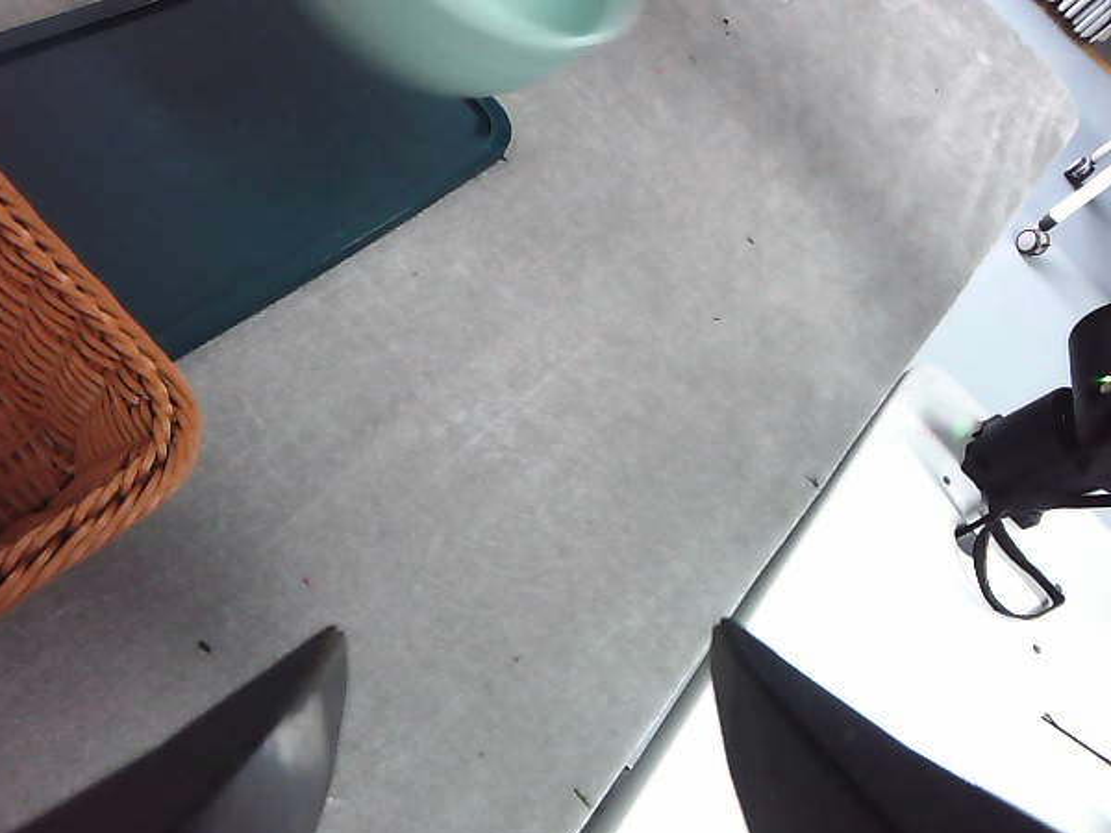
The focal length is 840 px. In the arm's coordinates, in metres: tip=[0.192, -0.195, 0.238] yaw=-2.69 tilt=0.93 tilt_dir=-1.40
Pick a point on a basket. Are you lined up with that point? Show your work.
Basket: pixel (63, 424)
Going straight down, the gripper lands at: (327, 814)
Offset right in the image: about -0.111 m
Offset up in the image: about 0.121 m
Image right, in the arm's axes = (cos(yaw), sin(yaw)) = (cos(-2.69), sin(-2.69)) = (-0.900, -0.436)
Image up, in the arm's axes = (-sin(yaw), cos(yaw)) = (0.436, -0.900)
Move = offset right * image right + offset up * image up = -0.111 * (-0.900, -0.436) + 0.121 * (0.436, -0.900) = (0.153, -0.061) m
Target = tip + move = (0.192, -0.195) + (0.153, -0.061) = (0.345, -0.256) m
Length of the move = sqrt(0.153^2 + (-0.061)^2) = 0.165 m
Lined up (within 0.02 m)? 0.165 >= 0.02, so no
